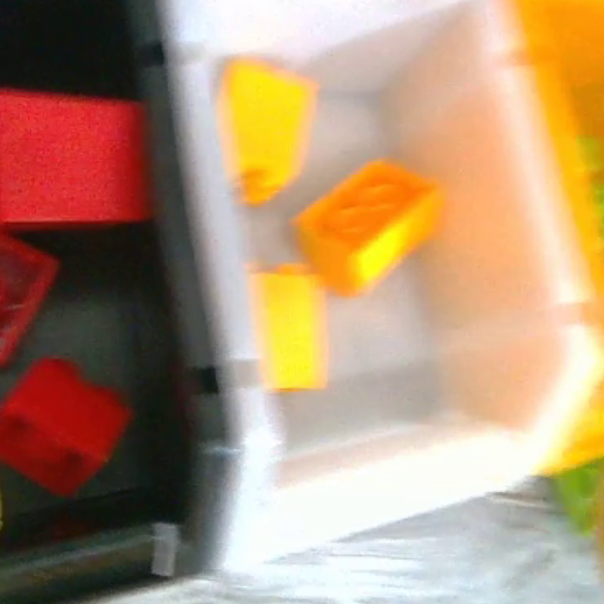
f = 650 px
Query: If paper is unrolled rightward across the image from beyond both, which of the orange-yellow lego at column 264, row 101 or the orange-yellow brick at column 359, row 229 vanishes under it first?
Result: the orange-yellow lego
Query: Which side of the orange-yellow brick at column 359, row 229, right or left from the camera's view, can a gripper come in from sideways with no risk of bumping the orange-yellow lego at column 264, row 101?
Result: right
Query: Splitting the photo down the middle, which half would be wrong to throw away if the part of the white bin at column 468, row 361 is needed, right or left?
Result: right
